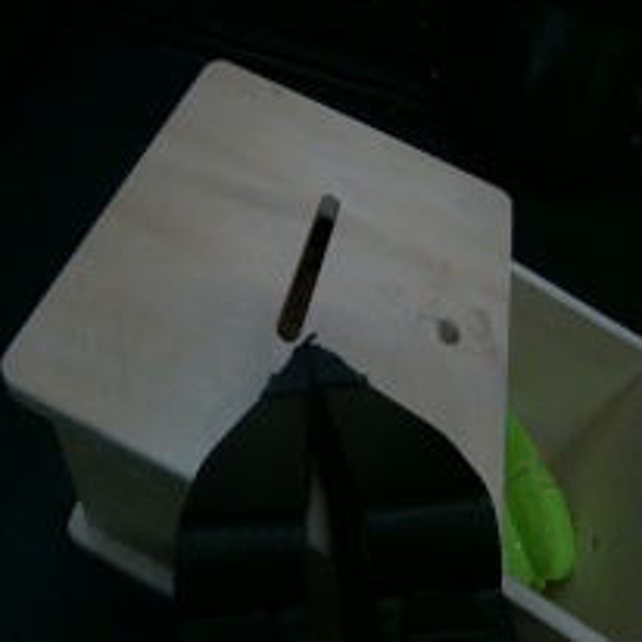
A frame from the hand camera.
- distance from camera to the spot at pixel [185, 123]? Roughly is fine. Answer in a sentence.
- In this image, the depth of the spot at pixel [185, 123] is roughly 18 centimetres.
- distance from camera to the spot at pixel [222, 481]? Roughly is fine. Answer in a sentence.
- In this image, the depth of the spot at pixel [222, 481] is roughly 8 centimetres.
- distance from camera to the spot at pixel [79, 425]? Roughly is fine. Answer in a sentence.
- In this image, the depth of the spot at pixel [79, 425] is roughly 12 centimetres.
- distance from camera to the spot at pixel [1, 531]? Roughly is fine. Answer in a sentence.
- In this image, the depth of the spot at pixel [1, 531] is roughly 20 centimetres.
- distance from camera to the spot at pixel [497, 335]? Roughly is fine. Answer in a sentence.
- In this image, the depth of the spot at pixel [497, 335] is roughly 17 centimetres.
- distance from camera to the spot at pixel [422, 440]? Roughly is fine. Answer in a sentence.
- In this image, the depth of the spot at pixel [422, 440] is roughly 9 centimetres.
